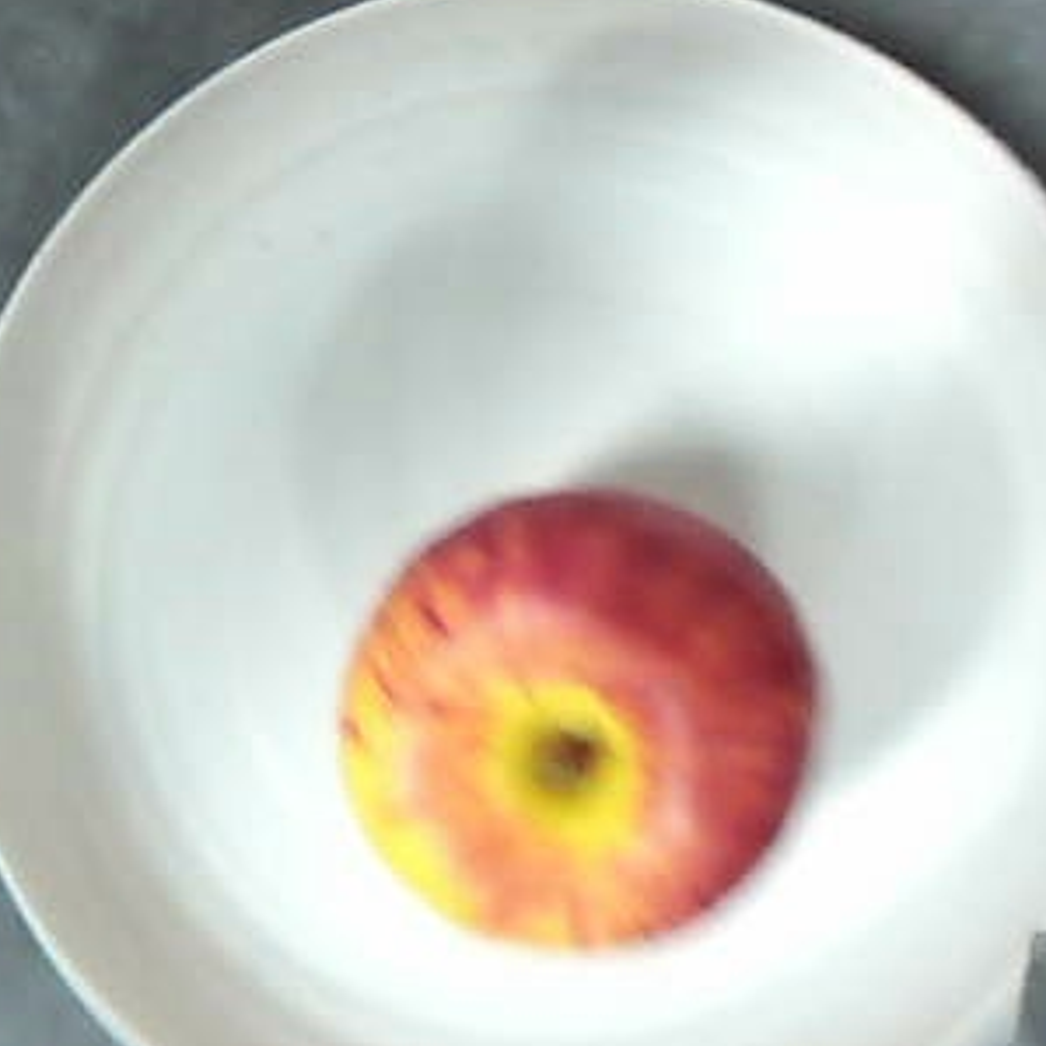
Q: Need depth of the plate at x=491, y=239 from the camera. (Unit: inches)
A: roughly 10.5 in
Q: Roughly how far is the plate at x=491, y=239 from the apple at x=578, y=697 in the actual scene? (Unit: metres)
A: roughly 0.096 m
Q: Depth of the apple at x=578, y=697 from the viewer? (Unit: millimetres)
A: roughly 210 mm
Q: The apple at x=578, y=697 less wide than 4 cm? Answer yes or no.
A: no
